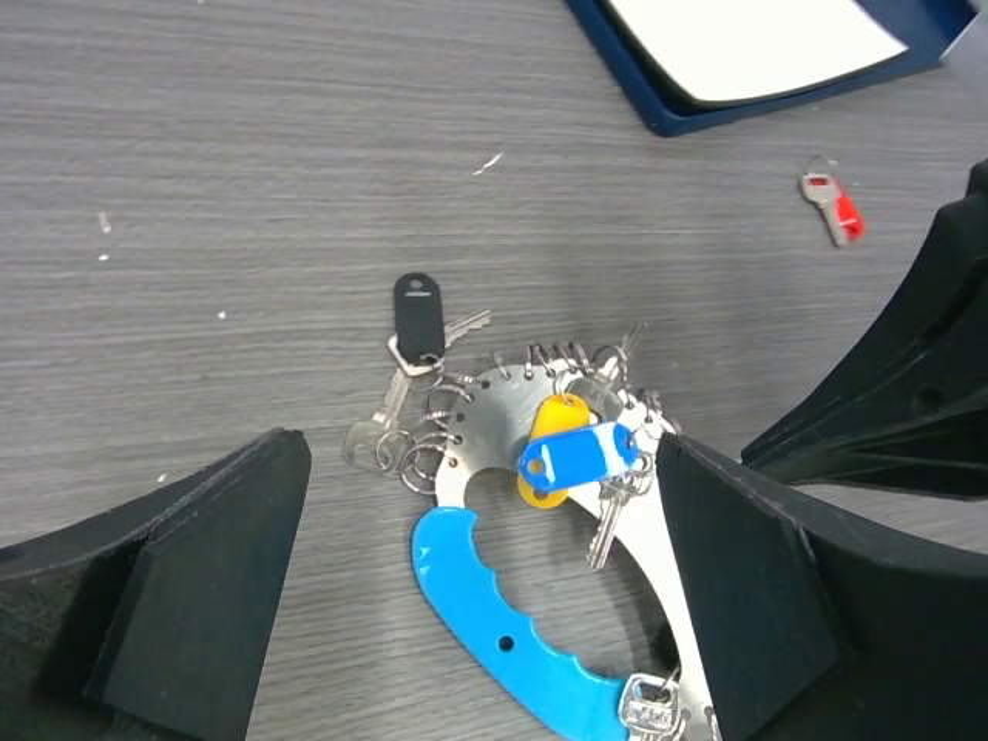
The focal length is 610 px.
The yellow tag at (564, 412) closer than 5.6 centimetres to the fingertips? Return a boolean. false
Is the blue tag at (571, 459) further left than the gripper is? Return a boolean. false
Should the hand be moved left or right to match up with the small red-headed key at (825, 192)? right
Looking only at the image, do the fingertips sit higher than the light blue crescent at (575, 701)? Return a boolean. true
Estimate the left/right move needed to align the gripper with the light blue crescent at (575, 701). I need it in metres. right: 0.034 metres
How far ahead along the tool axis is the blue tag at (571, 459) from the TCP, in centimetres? 4.5 centimetres
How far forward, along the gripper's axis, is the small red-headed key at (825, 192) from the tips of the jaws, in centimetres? 24.9 centimetres
